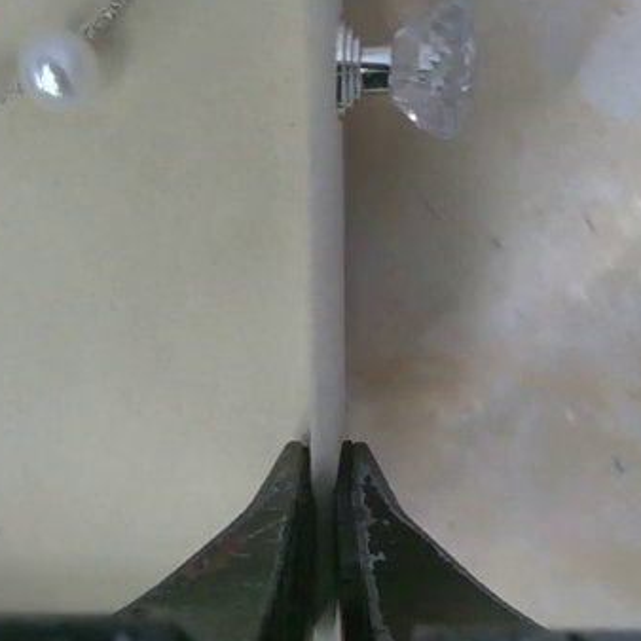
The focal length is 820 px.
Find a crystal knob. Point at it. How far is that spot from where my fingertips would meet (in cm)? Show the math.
Where the fingertips would meet: at (331, 460), depth ≈ 14.9 cm
Crystal knob: at (416, 71), depth ≈ 13.1 cm
Ahead = object depth - fingertip depth = 13.1 - 14.9 = -1.8 cm
Right of the fingertips ≈ 1.4 cm
Down from the fingertips ≈ -6.4 cm
Total distance = √(ahead² + right² + down²) = √((-1.8)² + 1.4² + (-6.4)²) = 6.8 cm
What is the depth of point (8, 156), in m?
0.14
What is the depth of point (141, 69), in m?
0.13
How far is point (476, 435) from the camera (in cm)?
16.3
